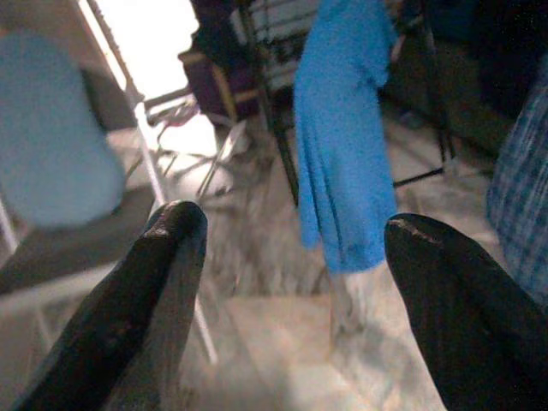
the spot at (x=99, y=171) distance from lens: 82 cm.
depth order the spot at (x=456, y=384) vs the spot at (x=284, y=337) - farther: The spot at (x=284, y=337).
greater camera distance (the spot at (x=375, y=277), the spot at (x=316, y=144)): The spot at (x=375, y=277).
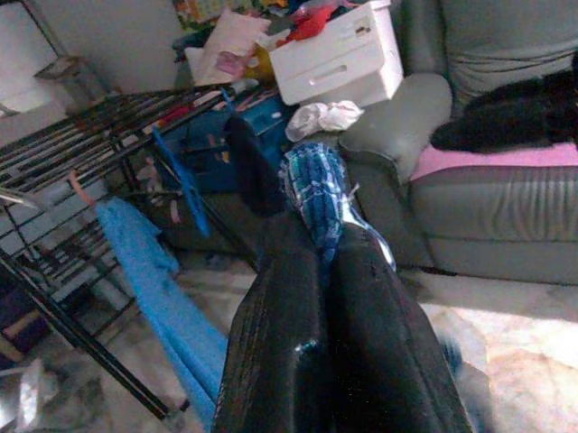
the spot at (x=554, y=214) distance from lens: 84 cm.
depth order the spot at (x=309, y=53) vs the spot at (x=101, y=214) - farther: The spot at (x=309, y=53).
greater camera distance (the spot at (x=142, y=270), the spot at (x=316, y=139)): The spot at (x=316, y=139).
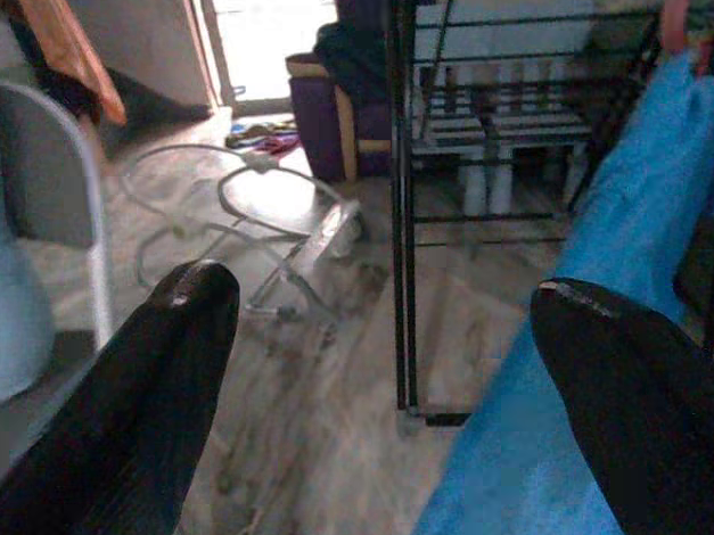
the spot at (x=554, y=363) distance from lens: 9 cm.
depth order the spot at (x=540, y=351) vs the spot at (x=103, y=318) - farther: The spot at (x=103, y=318).
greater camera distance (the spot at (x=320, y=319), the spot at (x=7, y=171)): The spot at (x=320, y=319).
